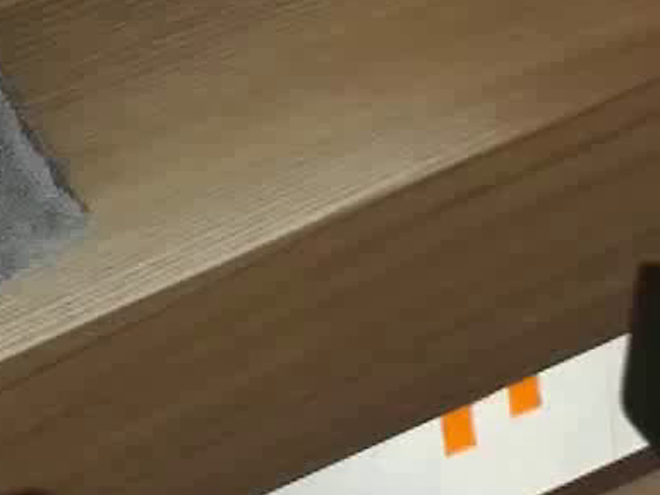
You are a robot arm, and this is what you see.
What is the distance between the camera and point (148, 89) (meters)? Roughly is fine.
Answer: 0.57 m.
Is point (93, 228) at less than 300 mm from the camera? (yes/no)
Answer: no
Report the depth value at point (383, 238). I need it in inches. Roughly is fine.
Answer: It's 26 in away.
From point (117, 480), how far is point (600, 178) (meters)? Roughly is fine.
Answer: They're about 0.31 m apart.
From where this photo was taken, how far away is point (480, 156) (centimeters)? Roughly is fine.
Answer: I'd say 67 cm.
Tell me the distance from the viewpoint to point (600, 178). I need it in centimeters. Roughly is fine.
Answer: 71 cm, roughly.
